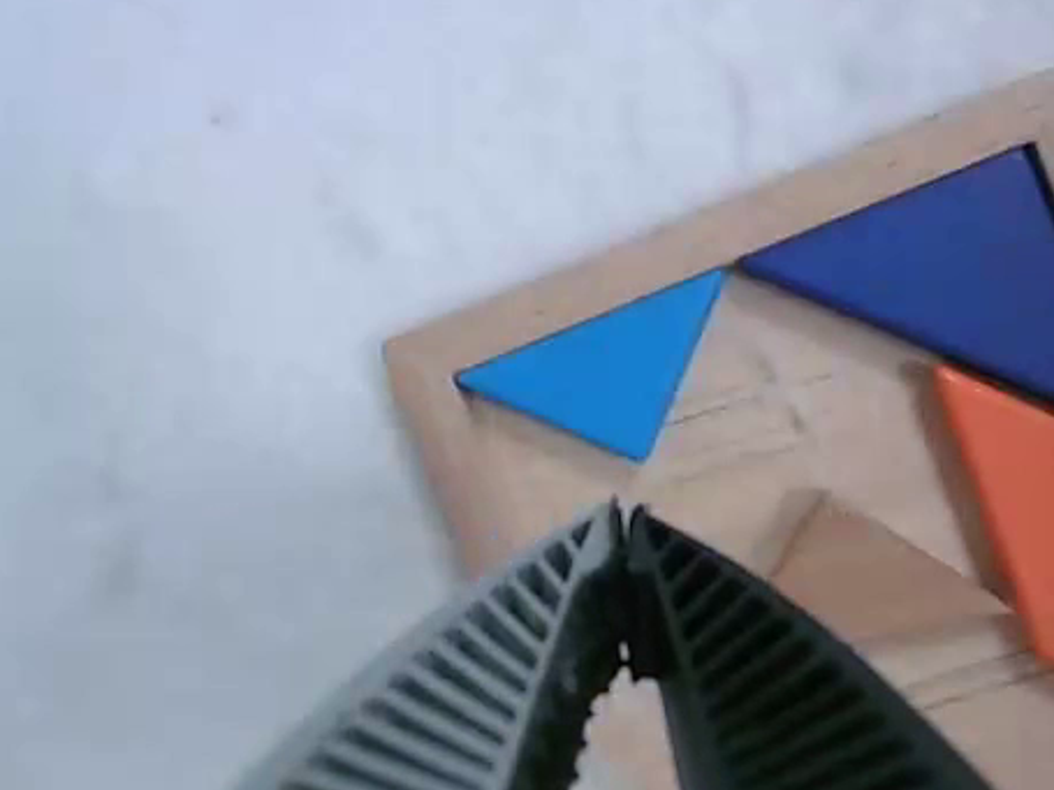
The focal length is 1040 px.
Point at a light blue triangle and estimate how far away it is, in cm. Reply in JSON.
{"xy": [603, 367], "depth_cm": 16.6}
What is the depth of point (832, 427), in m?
0.17
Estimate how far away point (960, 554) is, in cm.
16.6
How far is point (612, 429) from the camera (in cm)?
16.5
